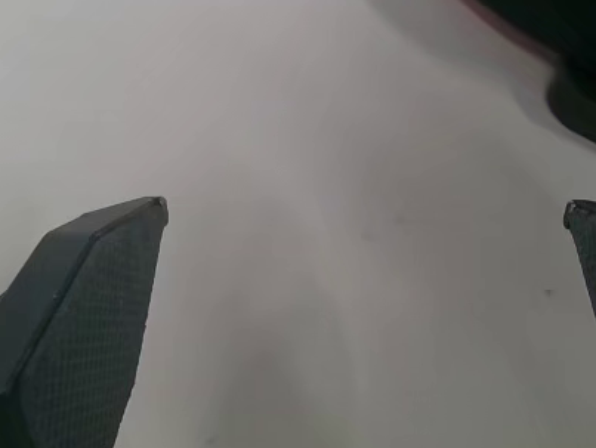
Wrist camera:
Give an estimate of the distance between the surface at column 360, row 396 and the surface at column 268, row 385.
~2.3 cm.
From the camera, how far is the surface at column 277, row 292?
~15.9 cm.
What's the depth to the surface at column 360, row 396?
~14.8 cm.
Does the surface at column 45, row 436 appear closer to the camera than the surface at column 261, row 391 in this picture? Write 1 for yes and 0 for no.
1
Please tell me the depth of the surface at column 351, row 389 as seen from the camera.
~14.9 cm.
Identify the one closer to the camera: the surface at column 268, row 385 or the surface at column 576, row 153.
The surface at column 268, row 385.
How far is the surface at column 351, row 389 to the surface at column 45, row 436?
~9.6 cm.
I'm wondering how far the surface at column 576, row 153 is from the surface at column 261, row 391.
~14.1 cm.
